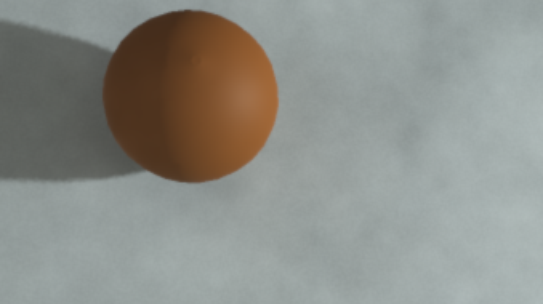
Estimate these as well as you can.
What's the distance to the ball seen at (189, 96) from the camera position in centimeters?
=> roughly 23.3 centimeters
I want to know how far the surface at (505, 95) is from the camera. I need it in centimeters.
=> roughly 31.1 centimeters
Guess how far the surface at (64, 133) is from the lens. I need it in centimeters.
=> roughly 28.1 centimeters
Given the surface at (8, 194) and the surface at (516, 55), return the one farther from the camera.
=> the surface at (516, 55)
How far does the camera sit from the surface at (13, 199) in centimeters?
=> roughly 27.1 centimeters
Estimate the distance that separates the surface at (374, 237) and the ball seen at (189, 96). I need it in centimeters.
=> roughly 9.3 centimeters
